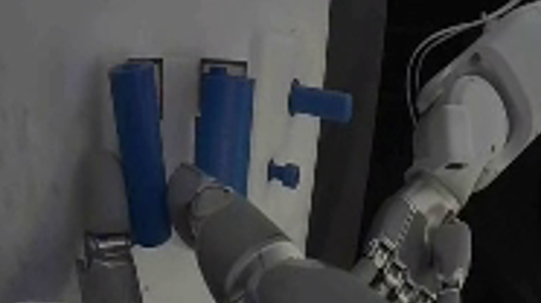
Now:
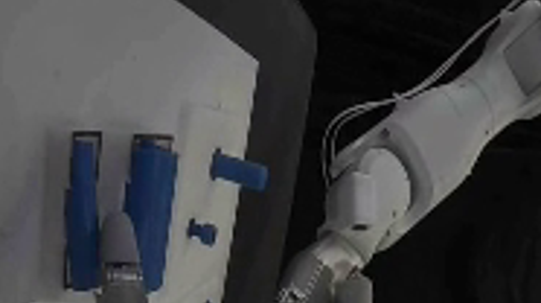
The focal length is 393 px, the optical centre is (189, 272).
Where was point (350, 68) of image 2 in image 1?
out of view
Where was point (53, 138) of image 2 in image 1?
[106, 71]
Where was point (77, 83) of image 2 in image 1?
[129, 6]
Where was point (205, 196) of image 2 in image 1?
[284, 133]
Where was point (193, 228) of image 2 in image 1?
[272, 169]
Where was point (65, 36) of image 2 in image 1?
out of view
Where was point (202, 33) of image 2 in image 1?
out of view
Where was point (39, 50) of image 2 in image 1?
out of view
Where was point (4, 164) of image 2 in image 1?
[48, 105]
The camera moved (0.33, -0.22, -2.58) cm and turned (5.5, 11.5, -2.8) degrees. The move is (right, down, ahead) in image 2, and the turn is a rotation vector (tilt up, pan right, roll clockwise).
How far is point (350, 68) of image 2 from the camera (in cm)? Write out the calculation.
Match in image 1: out of view, so can't triangulate
Depth ≈ 110.6 cm
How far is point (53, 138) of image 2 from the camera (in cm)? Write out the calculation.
Match in image 1: (106, 71)
Lens distortion: too large to triangulate
Depth ≈ 15.2 cm
